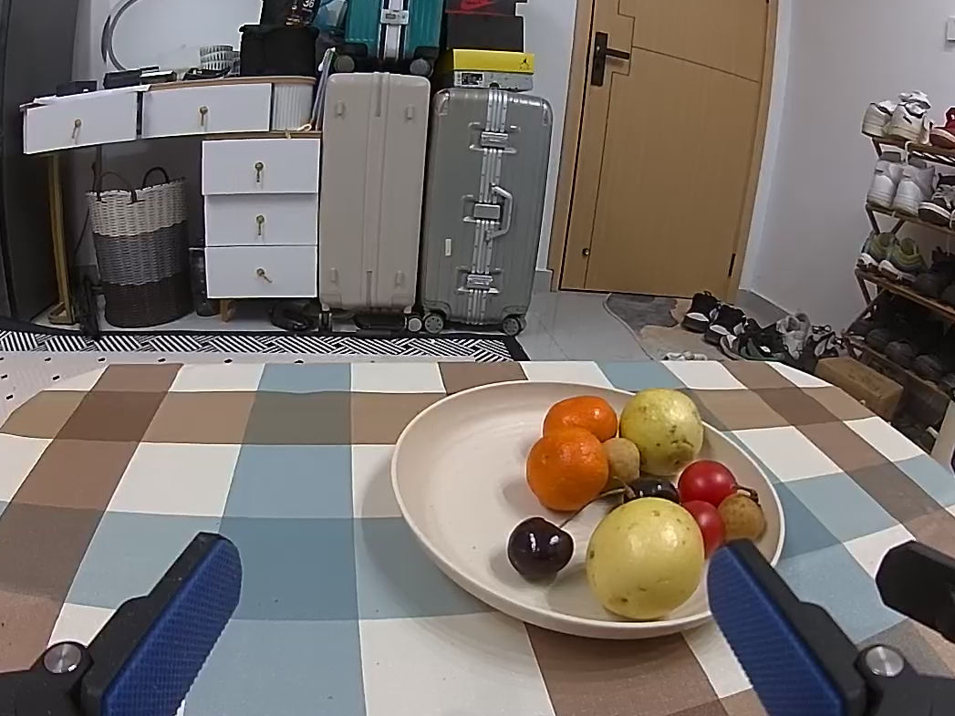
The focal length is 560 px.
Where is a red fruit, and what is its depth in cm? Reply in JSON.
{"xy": [709, 481], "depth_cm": 31.8}
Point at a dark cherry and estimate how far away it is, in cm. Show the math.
Pixel: (542, 546)
Opposite edges: (516, 570), (559, 527)
Apparent size = sqrt((559 - 516)^2 + (570 - 527)^2) = 61 px
True size: about 3.1 cm
Distance from the camera = focal length * true size / apparent size = 560 * 3.1 / 61 = 28.5 cm
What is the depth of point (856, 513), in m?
0.344
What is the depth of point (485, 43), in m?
1.997
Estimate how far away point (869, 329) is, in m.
1.784
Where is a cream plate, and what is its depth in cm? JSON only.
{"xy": [461, 489], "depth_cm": 33.9}
